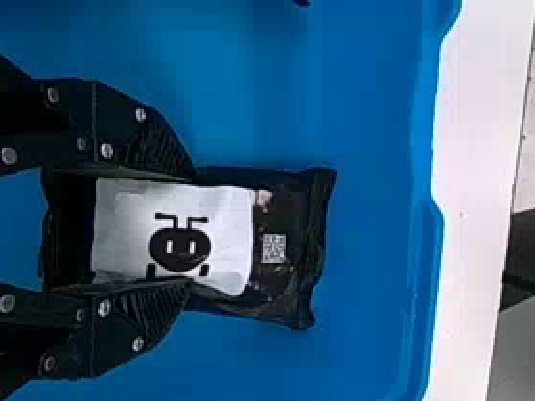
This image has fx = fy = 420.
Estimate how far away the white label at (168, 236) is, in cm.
17.9
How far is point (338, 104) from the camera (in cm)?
21.8
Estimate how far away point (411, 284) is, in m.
0.210
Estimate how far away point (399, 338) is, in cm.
21.9
